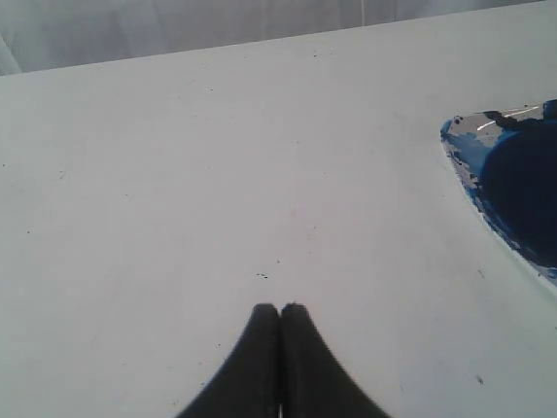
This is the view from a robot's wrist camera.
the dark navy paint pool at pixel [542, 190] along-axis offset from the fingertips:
212 mm
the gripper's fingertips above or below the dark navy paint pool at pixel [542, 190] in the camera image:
below
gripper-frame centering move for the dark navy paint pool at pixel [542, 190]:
right by 181 mm; down by 30 mm
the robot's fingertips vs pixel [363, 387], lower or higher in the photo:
higher
